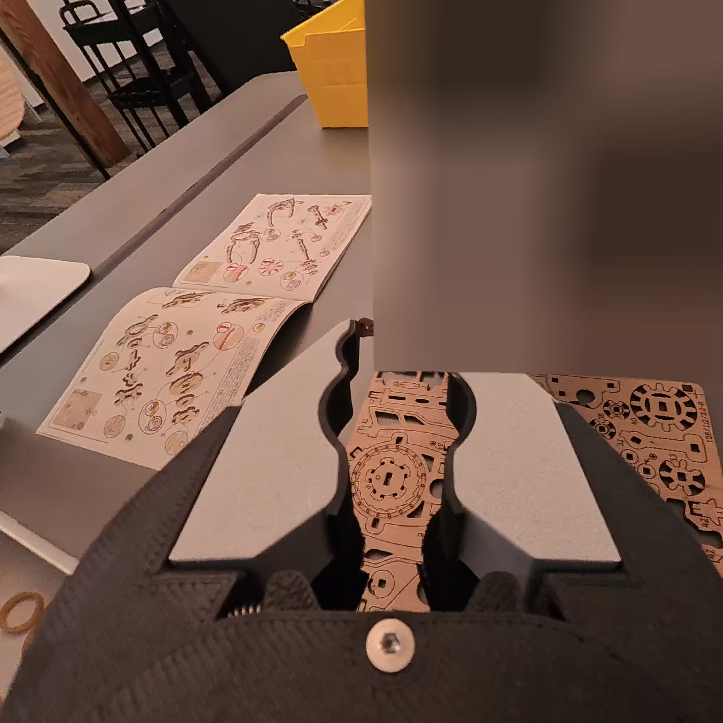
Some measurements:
Give me the depth of the surface at 615,641. Reply in plain English.
From the viewpoint of this photo, the surface at 615,641 is 5.1 cm away.
What is the depth value of the surface at 484,392? Reply in plain English.
The surface at 484,392 is at a depth of 9.5 cm.
how far away is the surface at 607,491 from the camera in this shot
Reply in plain English.
The distance from the camera to the surface at 607,491 is 6.9 cm.
Which is nearer to us in this shot, the surface at 157,51 or the surface at 292,561? Reply in plain English.
From the camera's viewpoint, the closer of the surface at 157,51 and the surface at 292,561 is the surface at 292,561.
Not the pixel distance, the real one: how far is the surface at 484,392 from the surface at 8,228? Reply in plain English.
As the crow flies, the surface at 484,392 to the surface at 8,228 is 315.9 cm.
does the surface at 408,503 sit further than 50 cm away from the lens
Yes or no?
no
